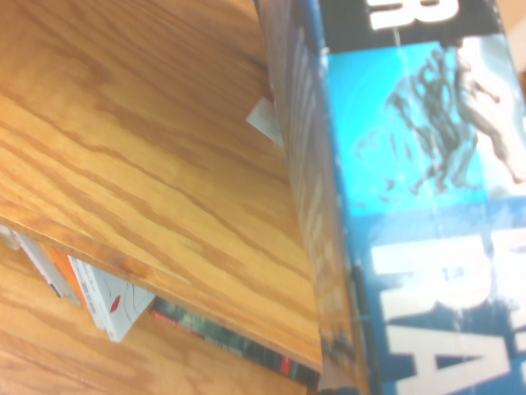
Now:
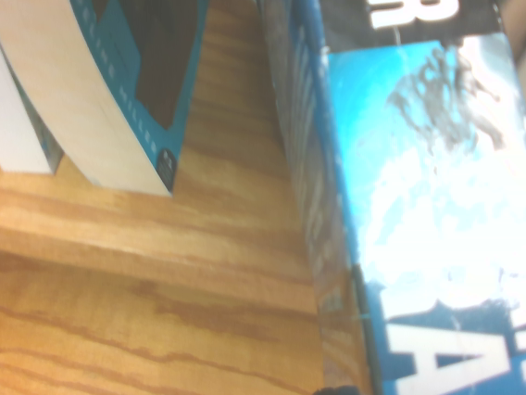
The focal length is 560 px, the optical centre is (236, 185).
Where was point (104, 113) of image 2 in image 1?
out of view
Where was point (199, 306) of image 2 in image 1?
[141, 117]
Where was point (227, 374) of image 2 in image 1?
[151, 181]
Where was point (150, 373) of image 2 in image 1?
[78, 156]
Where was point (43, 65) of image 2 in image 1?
out of view
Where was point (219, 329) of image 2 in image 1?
[154, 142]
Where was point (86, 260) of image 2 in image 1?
out of view
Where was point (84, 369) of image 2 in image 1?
[13, 132]
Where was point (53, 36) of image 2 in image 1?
out of view
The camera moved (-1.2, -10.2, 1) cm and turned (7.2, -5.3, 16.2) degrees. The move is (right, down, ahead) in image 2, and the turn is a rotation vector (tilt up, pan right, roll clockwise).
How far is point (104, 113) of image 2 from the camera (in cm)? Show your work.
Match in image 1: out of view, so can't triangulate
Depth by eye ≈ 22.3 cm
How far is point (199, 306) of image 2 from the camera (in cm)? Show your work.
Match in image 1: (141, 117)
Lens distortion: small
Without the rotation = (141, 117) rotated by (-7.2, 5.3, -16.2) degrees = (188, 209)
Parallax in y = 209 − 306 = -97 px
Pixels from centre = 209 − 185 = 24 px
Depth = (focal length × move down − pixels from centre × move ahead) ÷ parallax = (560 × (-10.2) − 24 × 1) ÷ (-97) = (-5712 − 24) ÷ (-97) = -5736 ÷ (-97) = 59.1 cm
